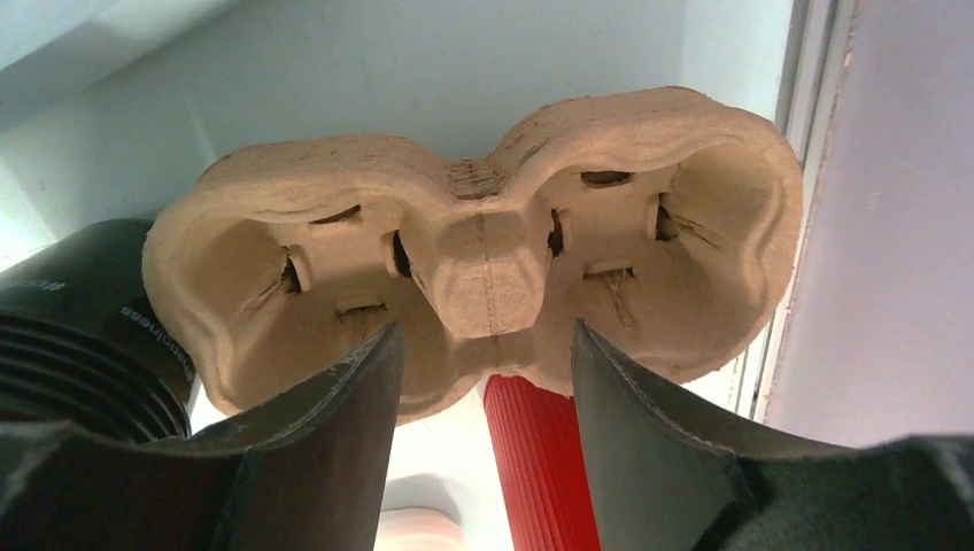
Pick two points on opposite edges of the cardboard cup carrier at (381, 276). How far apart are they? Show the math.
Physical size ≈ 21.5 cm
Opposite edges: (155, 310), (802, 215)
Size in pixels = √((802 − 155)² + (310 − 215)²) = 654 px
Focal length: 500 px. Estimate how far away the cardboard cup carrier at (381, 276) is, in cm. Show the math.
Depth = focal length × physical size / size in pixels = 500 × 21.5 / 654 = 16.4 cm
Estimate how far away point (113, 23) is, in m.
0.178
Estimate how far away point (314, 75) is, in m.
0.198
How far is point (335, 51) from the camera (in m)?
0.195
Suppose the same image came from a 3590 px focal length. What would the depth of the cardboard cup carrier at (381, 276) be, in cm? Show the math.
Depth = focal length × physical size / size in pixels = 3590 × 21.5 / 654 = 118.0 cm
